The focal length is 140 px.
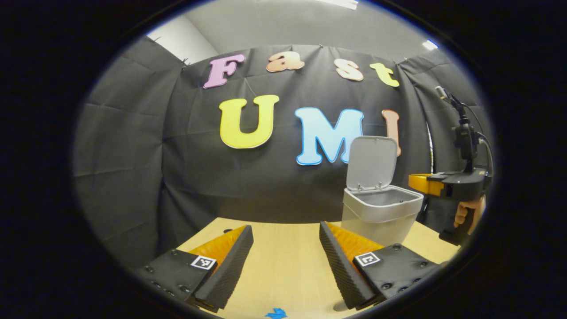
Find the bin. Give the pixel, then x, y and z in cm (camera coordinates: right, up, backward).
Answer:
(381,217), at (23.7, -14.7, -25.7)

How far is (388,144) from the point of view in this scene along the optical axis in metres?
0.435

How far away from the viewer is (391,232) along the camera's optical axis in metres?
0.255

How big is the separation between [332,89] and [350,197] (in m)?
0.666

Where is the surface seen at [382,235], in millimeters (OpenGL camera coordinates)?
(264, -214, -257)

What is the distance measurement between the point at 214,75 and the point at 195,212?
105.6 centimetres

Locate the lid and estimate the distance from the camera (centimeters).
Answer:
(371, 163), 45.0 centimeters

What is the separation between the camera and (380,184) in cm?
45.3

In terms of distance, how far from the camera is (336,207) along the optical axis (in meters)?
0.699

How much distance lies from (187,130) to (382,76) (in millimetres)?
1411

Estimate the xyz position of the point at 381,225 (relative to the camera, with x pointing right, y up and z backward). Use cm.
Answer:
(24.8, -17.7, -25.8)

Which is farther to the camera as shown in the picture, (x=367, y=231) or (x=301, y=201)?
(x=301, y=201)

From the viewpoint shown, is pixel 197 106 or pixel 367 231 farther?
pixel 197 106

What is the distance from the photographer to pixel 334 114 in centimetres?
67.7

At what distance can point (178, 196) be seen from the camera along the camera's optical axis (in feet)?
2.455

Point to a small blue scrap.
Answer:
[277, 313]

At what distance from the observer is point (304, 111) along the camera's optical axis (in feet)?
2.221

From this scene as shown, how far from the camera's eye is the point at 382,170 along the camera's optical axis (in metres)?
0.452

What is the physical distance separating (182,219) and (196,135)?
67.9 cm
